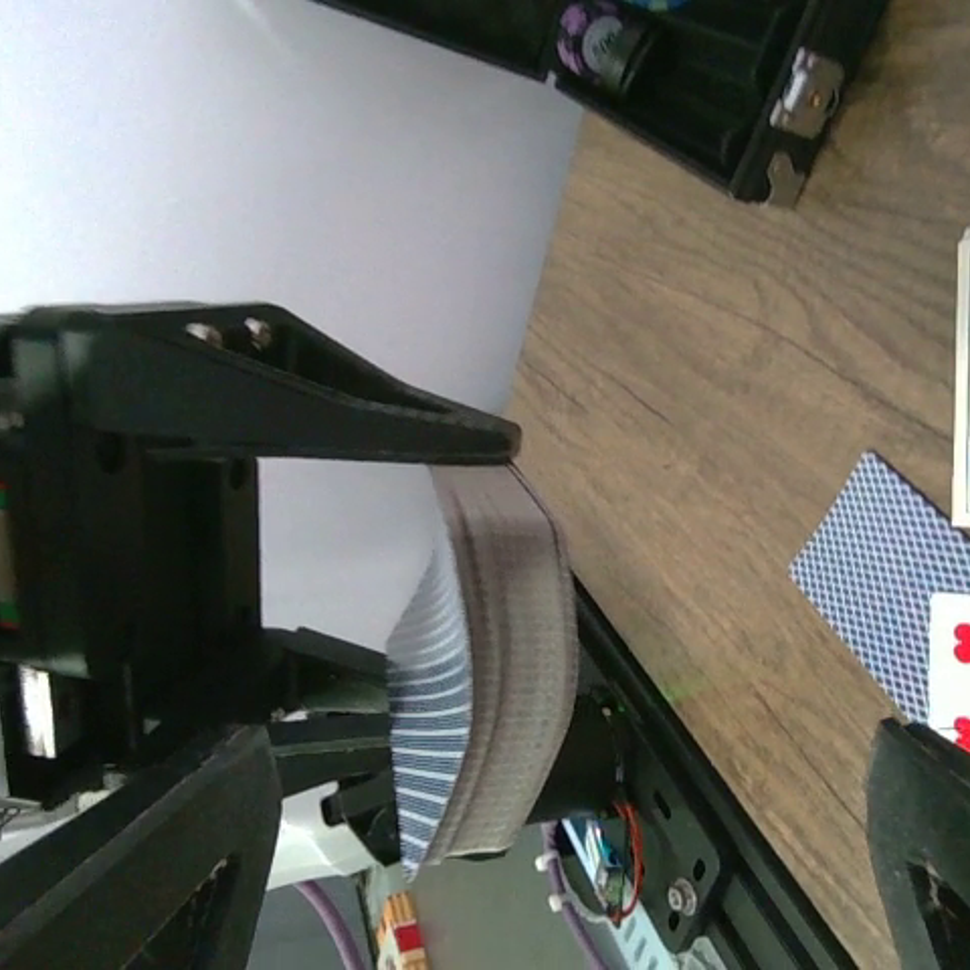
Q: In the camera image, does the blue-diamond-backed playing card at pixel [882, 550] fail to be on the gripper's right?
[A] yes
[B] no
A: [B]
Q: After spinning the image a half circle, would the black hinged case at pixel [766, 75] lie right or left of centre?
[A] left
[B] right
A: [A]
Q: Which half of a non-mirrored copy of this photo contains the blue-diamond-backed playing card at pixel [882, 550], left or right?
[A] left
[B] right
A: [B]
